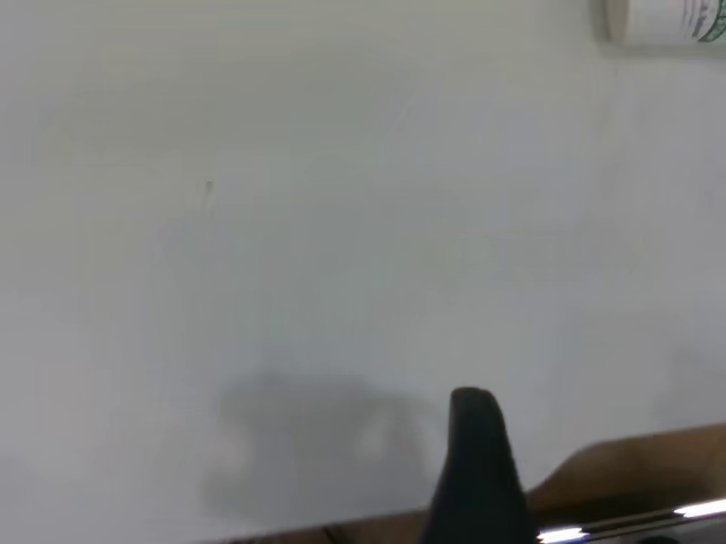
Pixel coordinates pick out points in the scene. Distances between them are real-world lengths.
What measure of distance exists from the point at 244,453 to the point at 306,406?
0.166 feet

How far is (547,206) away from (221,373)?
0.250 m

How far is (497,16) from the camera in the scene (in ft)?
1.649

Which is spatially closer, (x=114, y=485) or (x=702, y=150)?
(x=114, y=485)

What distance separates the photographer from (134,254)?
1.553 ft

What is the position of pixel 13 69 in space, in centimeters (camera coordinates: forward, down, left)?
(49.0, -14.8, 25.0)

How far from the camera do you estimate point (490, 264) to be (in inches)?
18.79

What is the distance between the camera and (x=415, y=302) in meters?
0.473

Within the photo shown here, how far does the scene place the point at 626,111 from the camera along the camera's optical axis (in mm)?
494

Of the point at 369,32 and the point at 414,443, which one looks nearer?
the point at 414,443

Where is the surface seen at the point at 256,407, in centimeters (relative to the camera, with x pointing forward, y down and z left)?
(46.1, 8.4, 7.5)

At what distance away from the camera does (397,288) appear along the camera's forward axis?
474mm

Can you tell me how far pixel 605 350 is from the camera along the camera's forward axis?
471mm

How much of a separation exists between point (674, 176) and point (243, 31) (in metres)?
0.320

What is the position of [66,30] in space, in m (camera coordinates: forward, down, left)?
(0.495, -0.177, 0.214)

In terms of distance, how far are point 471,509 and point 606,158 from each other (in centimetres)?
44.4

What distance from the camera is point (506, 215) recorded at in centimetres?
48.2

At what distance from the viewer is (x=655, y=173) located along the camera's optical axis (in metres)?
0.488

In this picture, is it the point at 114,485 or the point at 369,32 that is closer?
the point at 114,485

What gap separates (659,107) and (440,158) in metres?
0.159

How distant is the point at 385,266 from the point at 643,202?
185 millimetres
